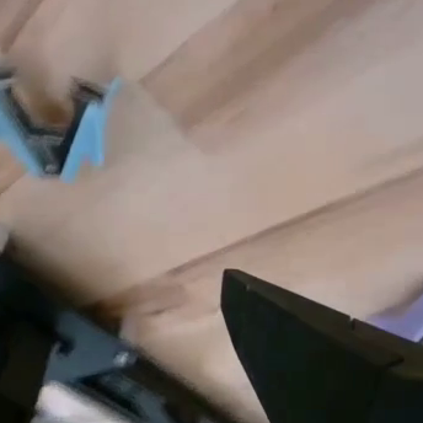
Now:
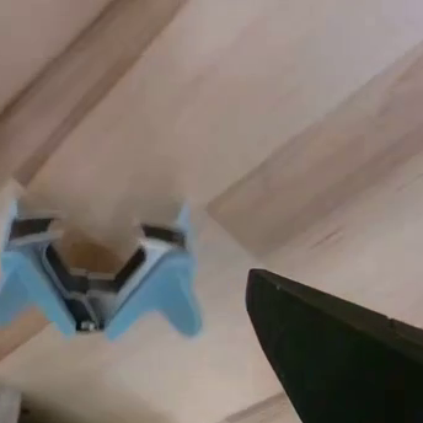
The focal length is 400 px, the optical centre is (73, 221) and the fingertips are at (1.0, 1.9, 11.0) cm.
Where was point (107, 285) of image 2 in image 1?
[58, 132]
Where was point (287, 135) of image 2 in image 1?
[200, 22]
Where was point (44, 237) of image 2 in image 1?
[6, 82]
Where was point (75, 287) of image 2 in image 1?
[36, 132]
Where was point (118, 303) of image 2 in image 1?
[66, 148]
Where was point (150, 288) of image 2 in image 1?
[81, 133]
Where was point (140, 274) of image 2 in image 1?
[75, 122]
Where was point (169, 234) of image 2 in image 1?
[93, 89]
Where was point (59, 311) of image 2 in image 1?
[24, 151]
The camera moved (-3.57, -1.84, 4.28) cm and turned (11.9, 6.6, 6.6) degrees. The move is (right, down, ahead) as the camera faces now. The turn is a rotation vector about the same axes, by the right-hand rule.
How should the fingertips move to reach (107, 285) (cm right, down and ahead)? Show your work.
Same point in image 1: (58, 132)
Lens distortion: small
Without the rotation = (58, 132) rotated by (-11.9, -6.6, -6.6) degrees = (7, 221)
Parallax in x = 7 - 107 = -100 px
Pixels from centre = 7 - 73 = -66 px
Depth = (focal length · move right - pixels from centre · move ahead) / parallax = (400 · (-3.57) - (-66) · 4.28) / (-100) = (-1428 - (-282.48)) / (-100) = -1145.52 / (-100) = 11.5 cm
Right of the camera = (x - centre x) · depth / focal length = (107 - 73) · 11.5 / 400 = 1.0 cm
Down from the camera = (y - centre y) · depth / focal length = (285 - 221) · 11.5 / 400 = 1.8 cm
From the fingertips = (right, down, depth) - fingertips = (1.0, 1.8, 11.5) - (1.0, 1.9, 11.0) = (0.0, -0.1, 0.5) cm
Would closing now pinch that exact spot? maybe
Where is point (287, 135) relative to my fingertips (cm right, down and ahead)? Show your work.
Same point in image 1: (200, 22)
Lens distortion: small
Without the rotation = (200, 22) rotated by (-11.9, -6.6, -6.6) degrees = (127, 112)
Parallax in x = 127 - 287 = -160 px
Pixels from centre = 127 - 73 = 54 px
Depth = (focal length · move right - pixels from centre · move ahead) / parallax = (400 · (-3.57) - 54 · 4.28) / (-160) = (-1428 - 231.12) / (-160) = -1659.12 / (-160) = 10.4 cm
Right of the camera = (x - centre x) · depth / focal length = (287 - 73) · 10.4 / 400 = 5.6 cm
Down from the camera = (y - centre y) · depth / focal length = (135 - 221) · 10.4 / 400 = -2.2 cm
From the fingertips = (right, down, depth) - fingertips = (5.6, -2.2, 10.4) - (1.0, 1.9, 11.0) = (4.6, -4.1, -0.6) cm
Would closing now pinch that exact spot? no
